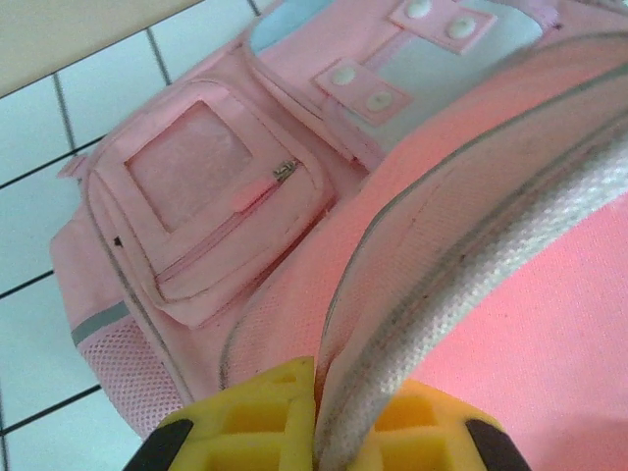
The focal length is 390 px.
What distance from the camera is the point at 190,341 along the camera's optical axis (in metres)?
0.200

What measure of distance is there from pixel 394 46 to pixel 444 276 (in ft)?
0.714

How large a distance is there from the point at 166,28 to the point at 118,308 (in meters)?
0.282

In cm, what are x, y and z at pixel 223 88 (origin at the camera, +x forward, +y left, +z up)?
(25.7, 5.9, 9.9)

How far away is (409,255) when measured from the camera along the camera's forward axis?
6.1 centimetres

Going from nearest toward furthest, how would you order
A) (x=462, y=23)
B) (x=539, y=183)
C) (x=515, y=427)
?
(x=539, y=183) → (x=515, y=427) → (x=462, y=23)

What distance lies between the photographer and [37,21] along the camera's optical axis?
330 mm

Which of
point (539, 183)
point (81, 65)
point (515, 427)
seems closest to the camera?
point (539, 183)

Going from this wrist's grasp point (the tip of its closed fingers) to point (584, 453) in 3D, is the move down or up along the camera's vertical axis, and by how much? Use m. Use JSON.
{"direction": "down", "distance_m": 0.040}

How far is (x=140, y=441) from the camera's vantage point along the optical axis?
0.835 feet

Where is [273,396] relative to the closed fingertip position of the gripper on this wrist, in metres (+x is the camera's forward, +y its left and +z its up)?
(-0.022, 0.009, 0.005)

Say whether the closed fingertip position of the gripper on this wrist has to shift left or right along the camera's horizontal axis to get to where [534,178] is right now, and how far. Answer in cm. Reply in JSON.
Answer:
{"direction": "right", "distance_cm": 2.7}

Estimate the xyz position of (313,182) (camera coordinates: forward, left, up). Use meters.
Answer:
(0.213, -0.001, 0.031)

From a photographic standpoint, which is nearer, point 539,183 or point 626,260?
point 539,183

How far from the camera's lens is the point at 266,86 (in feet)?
0.803

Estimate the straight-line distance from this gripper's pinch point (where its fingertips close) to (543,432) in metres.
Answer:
0.092

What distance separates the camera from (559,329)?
0.432ft

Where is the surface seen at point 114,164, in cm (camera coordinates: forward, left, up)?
(25.5, 13.1, 4.9)

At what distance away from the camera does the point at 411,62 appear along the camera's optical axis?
0.221 metres

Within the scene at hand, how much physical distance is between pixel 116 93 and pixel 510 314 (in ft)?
1.197

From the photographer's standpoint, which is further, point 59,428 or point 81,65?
point 81,65

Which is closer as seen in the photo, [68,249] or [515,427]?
[515,427]

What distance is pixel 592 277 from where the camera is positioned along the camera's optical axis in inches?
5.23

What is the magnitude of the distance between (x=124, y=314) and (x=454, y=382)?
0.175m

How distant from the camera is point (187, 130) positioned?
255 millimetres

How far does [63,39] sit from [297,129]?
27.4cm

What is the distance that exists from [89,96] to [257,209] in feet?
0.820
